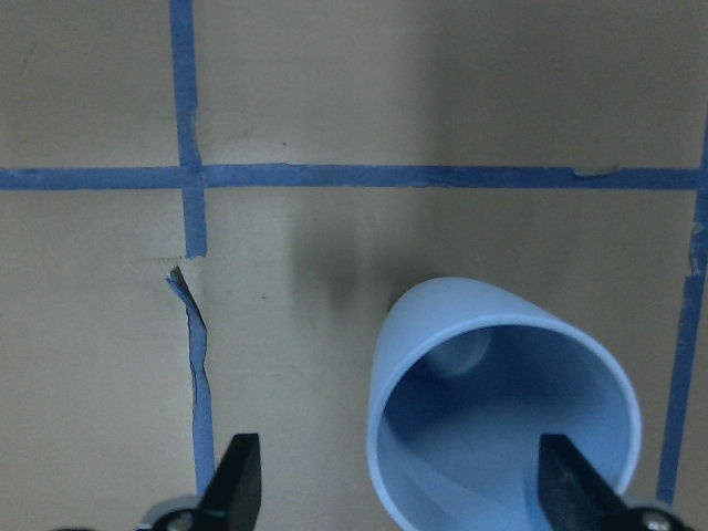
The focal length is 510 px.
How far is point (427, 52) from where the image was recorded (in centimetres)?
22.5

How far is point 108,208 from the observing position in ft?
0.774

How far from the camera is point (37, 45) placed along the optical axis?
22.2 cm

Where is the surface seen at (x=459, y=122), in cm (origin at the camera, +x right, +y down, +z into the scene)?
(4.6, -6.6, 23.1)

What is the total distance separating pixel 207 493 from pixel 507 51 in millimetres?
209

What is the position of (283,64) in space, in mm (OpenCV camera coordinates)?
(-32, -89, 225)

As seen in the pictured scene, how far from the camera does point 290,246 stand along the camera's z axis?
24.1 centimetres

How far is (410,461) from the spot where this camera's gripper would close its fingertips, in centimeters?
3.6

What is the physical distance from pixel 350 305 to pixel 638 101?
16.1 centimetres

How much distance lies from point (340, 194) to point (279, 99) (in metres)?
0.050

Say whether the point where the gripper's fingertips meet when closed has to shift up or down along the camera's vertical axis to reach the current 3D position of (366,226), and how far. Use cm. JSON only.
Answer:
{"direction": "up", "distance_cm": 7.7}

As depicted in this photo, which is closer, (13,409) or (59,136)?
(59,136)

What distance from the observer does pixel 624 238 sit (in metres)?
0.243

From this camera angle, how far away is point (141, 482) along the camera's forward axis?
264 millimetres

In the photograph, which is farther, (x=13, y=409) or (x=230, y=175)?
(x=13, y=409)

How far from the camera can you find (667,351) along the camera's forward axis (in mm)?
255

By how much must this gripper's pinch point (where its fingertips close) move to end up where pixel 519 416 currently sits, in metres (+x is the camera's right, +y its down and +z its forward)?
(0.056, 0.005, 0.055)

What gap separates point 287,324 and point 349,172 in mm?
79

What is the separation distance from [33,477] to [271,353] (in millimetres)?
141

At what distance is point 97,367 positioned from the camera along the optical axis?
0.251 meters

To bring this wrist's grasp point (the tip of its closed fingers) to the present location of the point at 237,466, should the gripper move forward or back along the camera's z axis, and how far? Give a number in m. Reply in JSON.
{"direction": "back", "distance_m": 0.028}

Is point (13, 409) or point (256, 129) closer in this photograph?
point (256, 129)

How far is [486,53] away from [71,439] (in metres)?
0.273

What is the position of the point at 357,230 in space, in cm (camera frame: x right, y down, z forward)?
(0.0, -1.7, 24.0)

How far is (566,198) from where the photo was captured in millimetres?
239
